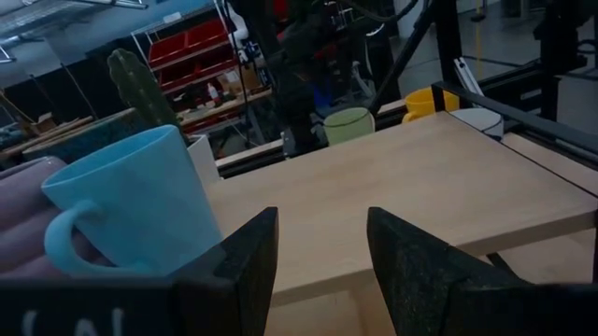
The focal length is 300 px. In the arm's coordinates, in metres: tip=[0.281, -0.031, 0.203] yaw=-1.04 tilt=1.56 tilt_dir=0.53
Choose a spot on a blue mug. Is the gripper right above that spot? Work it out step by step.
Blue mug: pixel (132, 205)
Where the gripper would land: below the picture
Error right in the picture ≈ -0.107 m
Error up in the picture ≈ 0.057 m
Picture right, in the arm's axes = (cos(yaw), sin(yaw)) = (cos(-1.04), sin(-1.04)) = (0.506, -0.862)
Picture up, in the arm's axes = (-sin(yaw), cos(yaw)) = (0.862, 0.506)
Move = error right · picture right + error up · picture up = -0.107 · (0.506, -0.862) + 0.057 · (0.862, 0.506) = (-0.005, 0.121) m
Target = tip + move = (0.281, -0.031) + (-0.005, 0.121) = (0.276, 0.090) m
Length of the move = √((-0.005)² + 0.121²) = 0.121 m
Lined up (within 0.02 m)? 0.121 ≥ 0.02, so no
